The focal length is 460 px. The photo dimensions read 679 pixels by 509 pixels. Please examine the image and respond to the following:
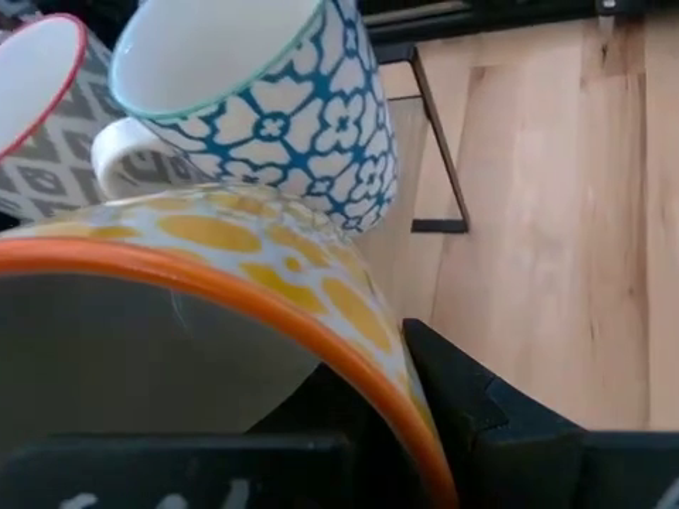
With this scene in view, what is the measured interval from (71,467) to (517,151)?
0.39m

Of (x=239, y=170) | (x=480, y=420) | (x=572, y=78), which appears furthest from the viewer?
(x=572, y=78)

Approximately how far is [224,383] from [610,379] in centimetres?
24.2

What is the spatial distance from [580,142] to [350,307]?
1.125ft

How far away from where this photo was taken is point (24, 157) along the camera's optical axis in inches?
6.64

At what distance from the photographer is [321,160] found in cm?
16.1

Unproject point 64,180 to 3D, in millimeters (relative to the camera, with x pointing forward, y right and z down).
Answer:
(181, -108, -29)

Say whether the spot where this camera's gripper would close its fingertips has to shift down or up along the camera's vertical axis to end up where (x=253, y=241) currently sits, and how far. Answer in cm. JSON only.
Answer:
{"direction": "up", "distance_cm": 2.2}

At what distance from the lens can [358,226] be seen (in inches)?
8.20

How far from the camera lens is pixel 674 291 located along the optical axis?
11.23 inches

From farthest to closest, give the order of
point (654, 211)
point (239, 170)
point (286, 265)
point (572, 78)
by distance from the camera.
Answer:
1. point (572, 78)
2. point (654, 211)
3. point (239, 170)
4. point (286, 265)

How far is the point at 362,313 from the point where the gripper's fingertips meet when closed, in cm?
2.3

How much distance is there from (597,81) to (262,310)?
408 mm

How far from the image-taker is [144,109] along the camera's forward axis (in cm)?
14.0

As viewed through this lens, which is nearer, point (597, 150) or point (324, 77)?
point (324, 77)

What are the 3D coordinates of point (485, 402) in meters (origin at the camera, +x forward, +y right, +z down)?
(0.065, 0.021, 0.021)

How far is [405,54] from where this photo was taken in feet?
0.70

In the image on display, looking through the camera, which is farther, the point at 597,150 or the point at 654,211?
the point at 597,150

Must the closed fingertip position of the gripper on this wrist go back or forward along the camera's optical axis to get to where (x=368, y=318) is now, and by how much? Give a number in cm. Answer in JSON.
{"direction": "back", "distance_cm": 1.9}

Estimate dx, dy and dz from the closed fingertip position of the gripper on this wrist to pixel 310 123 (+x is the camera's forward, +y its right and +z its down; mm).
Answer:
(38, -22, -61)

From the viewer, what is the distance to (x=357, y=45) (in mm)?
145

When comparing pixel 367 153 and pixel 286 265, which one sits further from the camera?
pixel 367 153

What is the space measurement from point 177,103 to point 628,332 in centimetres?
29.2

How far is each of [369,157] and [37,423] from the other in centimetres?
13.7

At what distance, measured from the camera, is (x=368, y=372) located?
71 mm

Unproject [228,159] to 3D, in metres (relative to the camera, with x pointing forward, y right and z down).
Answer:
(0.152, -0.037, -0.031)

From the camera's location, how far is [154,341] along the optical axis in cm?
15.1
